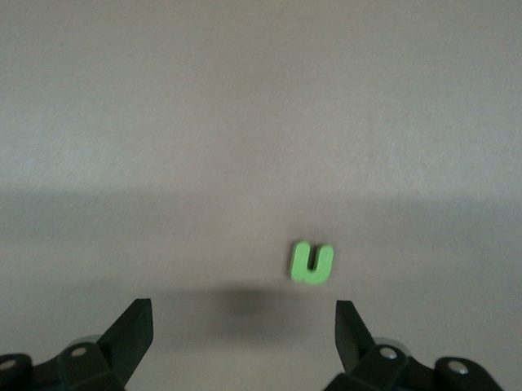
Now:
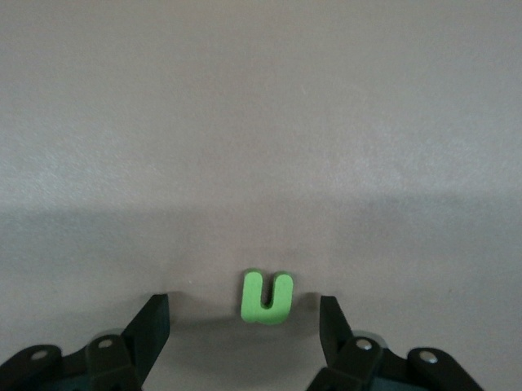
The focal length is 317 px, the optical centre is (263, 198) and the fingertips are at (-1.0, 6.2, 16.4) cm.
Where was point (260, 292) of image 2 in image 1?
[308, 258]
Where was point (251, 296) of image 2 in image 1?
[300, 261]
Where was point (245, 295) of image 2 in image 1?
[295, 259]
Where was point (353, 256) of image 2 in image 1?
[382, 236]
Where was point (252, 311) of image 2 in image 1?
[300, 272]
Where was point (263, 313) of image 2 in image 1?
[309, 274]
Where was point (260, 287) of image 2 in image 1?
[308, 253]
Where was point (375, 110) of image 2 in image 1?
[408, 118]
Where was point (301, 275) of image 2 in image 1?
[339, 248]
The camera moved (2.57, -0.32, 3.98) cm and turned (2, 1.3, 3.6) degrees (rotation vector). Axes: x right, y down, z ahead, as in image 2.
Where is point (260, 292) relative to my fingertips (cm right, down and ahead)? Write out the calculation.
In image 1: (308, 258)
Lens distortion: small
Without the rotation = (308, 258) rotated by (-2, -1.3, -3.6) degrees = (305, 267)
Disparity in x = 305 − 260 = 45 px
Pixels from centre = 305 − 263 = 42 px
Depth = (focal length × move right − pixels from centre × move ahead) / disparity = (317 × 2.57 − 42 × 3.98) / 45 = (814.69 − 167.16) / 45 = 647.53 / 45 = 14.4 cm
Right of the camera = (x − centre x) × depth / focal length = (260 − 263) × 14.4 / 317 = -0.1 cm
Down from the camera = (y − centre y) × depth / focal length = (292 − 198) × 14.4 / 317 = 4.3 cm
Offset = (right, down, depth) − fingertips = (-0.1, 4.3, 14.4) − (-1.0, 6.2, 16.4) = (0.9, -1.9, -2.0) cm
Between the fingers? no
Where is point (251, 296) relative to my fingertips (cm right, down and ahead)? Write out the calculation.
In image 1: (300, 261)
Lens distortion: small
Without the rotation = (300, 261) rotated by (-2, -1.3, -3.6) degrees = (297, 270)
Disparity in x = 297 − 251 = 46 px
Pixels from centre = 297 − 263 = 34 px
Depth = (focal length × move right − pixels from centre × move ahead) / disparity = (317 × 2.57 − 34 × 3.98) / 46 = (814.69 − 135.32) / 46 = 679.37 / 46 = 14.8 cm
Right of the camera = (x − centre x) × depth / focal length = (251 − 263) × 14.8 / 317 = -0.6 cm
Down from the camera = (y − centre y) × depth / focal length = (296 − 198) × 14.8 / 317 = 4.6 cm
Offset = (right, down, depth) − fingertips = (-0.6, 4.6, 14.8) − (-1.0, 6.2, 16.4) = (0.4, -1.6, -1.6) cm
Between the fingers? maybe
